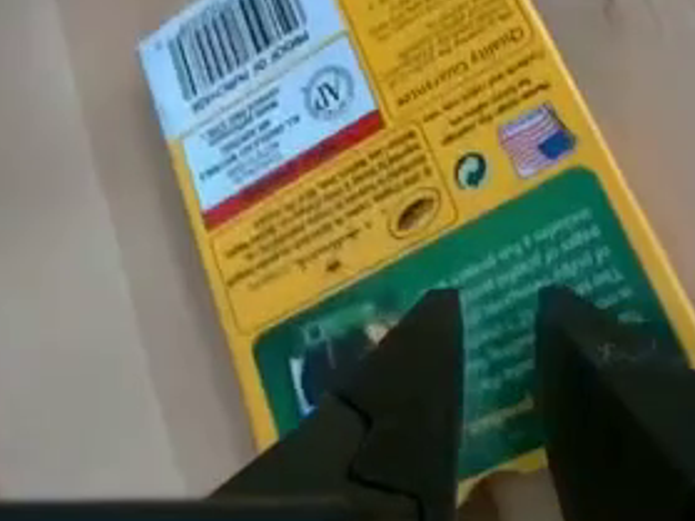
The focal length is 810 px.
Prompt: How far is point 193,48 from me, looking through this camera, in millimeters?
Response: 154 millimeters

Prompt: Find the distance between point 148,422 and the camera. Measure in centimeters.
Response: 16 centimeters

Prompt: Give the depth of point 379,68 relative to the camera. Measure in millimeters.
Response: 133 millimeters

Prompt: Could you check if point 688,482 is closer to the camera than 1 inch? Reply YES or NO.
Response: NO

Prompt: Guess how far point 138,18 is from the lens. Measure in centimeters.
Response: 18 centimeters

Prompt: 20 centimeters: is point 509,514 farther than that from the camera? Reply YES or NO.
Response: NO

